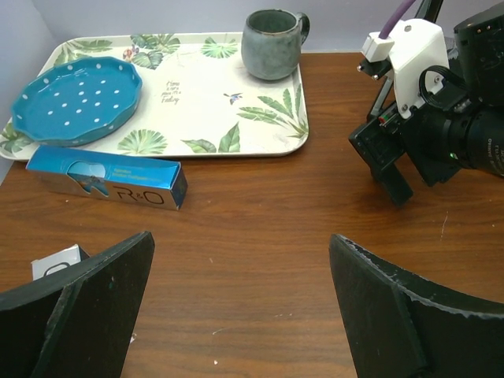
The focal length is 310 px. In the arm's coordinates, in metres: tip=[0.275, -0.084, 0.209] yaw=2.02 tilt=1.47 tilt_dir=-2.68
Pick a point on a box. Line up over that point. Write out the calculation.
Box: at (135, 180)
Going straight down, the gripper lands at: (253, 330)
Offset right in the picture ~ -0.135 m
Offset up in the picture ~ 0.151 m
Picture right, in the arm's axes = (cos(yaw), sin(yaw)) = (cos(2.02), sin(2.02)) = (-0.434, 0.901)
Picture up, in the arm's axes = (-sin(yaw), cos(yaw)) = (-0.901, -0.434)
Move = offset right * picture right + offset up * picture up = -0.135 * (-0.434, 0.901) + 0.151 * (-0.901, -0.434) = (-0.077, -0.187) m
New position = tip + move = (0.275, -0.084) + (-0.077, -0.187) = (0.198, -0.271) m
Distance to move = sqrt((-0.077)**2 + (-0.187)**2) = 0.202 m
Lined up already (within 0.02 m)? 0.202 >= 0.02, so no
